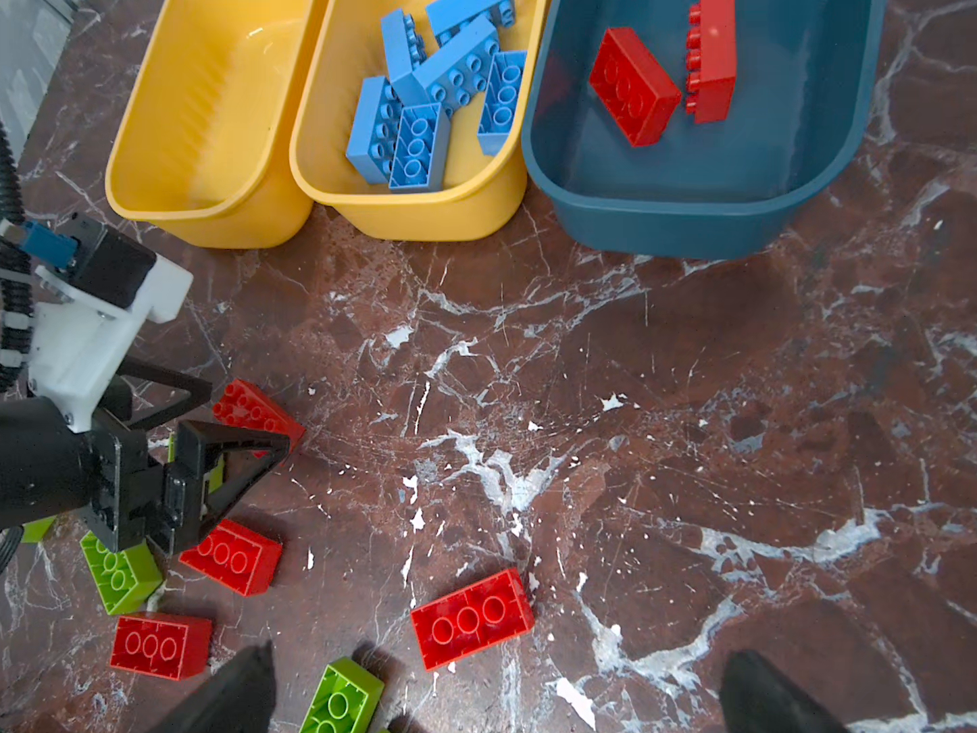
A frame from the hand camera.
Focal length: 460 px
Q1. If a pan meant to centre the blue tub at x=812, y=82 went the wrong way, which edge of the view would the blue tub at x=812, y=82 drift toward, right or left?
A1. Right

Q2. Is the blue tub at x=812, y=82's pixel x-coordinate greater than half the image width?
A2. Yes

